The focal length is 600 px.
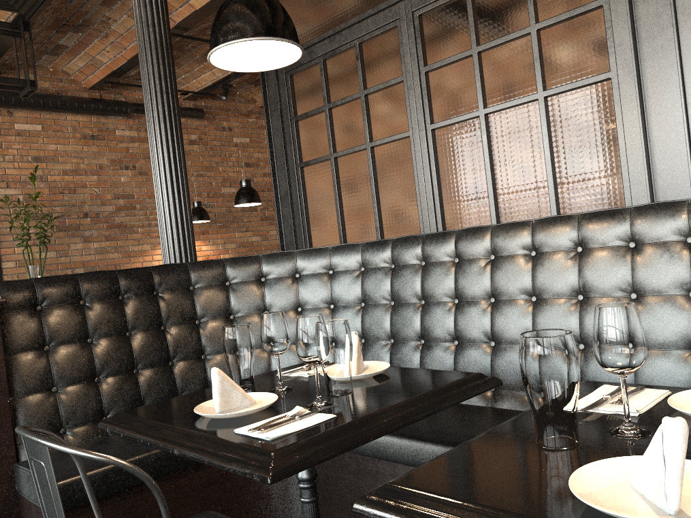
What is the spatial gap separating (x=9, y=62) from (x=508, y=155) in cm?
594

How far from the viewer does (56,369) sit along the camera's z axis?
2519 millimetres

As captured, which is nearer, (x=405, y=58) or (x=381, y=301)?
(x=381, y=301)

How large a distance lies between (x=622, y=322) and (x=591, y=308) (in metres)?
1.07

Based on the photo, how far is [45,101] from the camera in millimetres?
6647

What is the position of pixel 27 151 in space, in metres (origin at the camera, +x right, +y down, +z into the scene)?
(-3.54, -1.20, 6.72)

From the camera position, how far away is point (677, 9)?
2275 millimetres

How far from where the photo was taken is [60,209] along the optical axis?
6920mm

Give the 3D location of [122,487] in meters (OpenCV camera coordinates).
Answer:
(-0.80, 0.82, 2.17)

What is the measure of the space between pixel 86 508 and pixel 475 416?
1416 mm

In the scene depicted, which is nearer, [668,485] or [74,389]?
[668,485]

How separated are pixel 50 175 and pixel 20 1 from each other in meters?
3.19

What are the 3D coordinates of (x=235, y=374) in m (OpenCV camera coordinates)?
(-0.35, 0.37, 1.93)

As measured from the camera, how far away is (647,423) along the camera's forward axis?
1180 millimetres

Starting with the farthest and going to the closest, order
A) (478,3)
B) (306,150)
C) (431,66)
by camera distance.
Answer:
1. (306,150)
2. (431,66)
3. (478,3)

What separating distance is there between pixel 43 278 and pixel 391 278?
5.02ft

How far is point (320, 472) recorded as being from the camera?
2466mm

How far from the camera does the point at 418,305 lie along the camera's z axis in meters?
2.69

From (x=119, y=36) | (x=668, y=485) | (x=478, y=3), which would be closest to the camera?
(x=668, y=485)

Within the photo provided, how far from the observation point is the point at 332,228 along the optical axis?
12.4ft

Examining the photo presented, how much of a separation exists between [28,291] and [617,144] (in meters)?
2.53

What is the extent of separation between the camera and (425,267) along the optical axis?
2.68 meters

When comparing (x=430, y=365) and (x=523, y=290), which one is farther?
(x=430, y=365)
